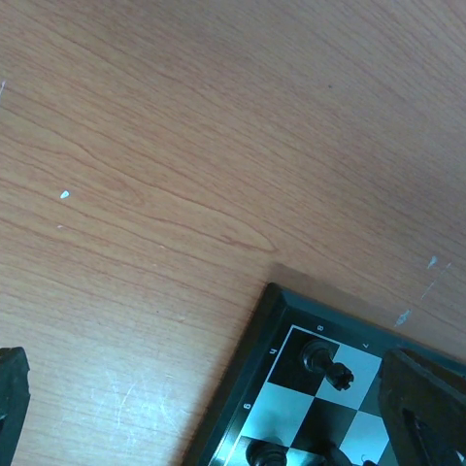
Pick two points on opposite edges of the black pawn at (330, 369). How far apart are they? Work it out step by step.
Physical span ≈ 2.8 cm
Edge pixels: (306, 345), (348, 387)
Apparent span = √((348 - 306)² + (387 - 345)²) = 59 px
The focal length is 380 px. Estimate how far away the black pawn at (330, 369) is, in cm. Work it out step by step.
Distance from the camera = focal length × physical span / apparent span = 380 × 2.8 / 59 = 18.0 cm
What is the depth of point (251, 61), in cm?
18.0
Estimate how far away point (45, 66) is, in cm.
15.9
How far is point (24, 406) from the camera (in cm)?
9.4
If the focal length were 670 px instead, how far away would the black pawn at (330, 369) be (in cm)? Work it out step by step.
Distance from the camera = focal length × physical span / apparent span = 670 × 2.8 / 59 = 31.8 cm
